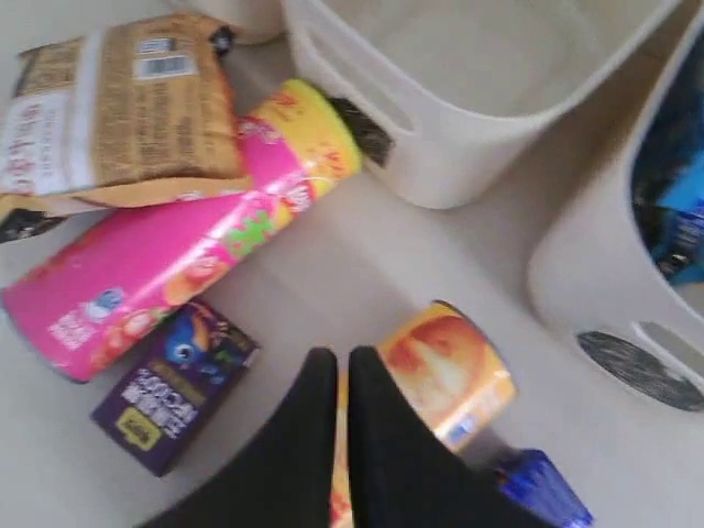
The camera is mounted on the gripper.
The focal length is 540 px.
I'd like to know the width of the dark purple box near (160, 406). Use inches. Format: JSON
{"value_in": 1.9}
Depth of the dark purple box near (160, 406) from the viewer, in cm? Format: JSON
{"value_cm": 29.6}
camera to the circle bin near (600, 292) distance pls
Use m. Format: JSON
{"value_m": 0.269}
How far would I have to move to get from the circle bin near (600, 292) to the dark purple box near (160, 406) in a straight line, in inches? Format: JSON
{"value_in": 9.3}
